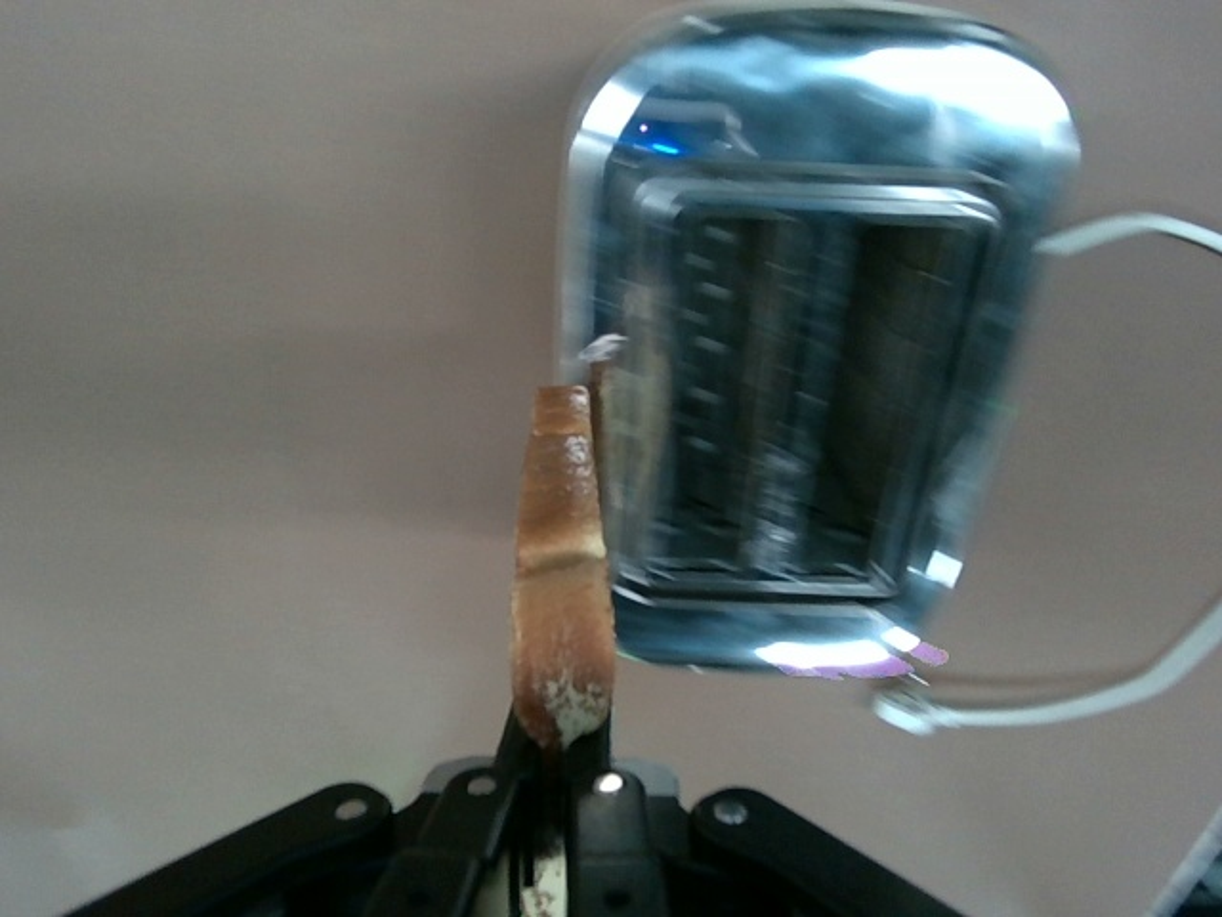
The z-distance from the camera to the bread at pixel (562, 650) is 13 centimeters.
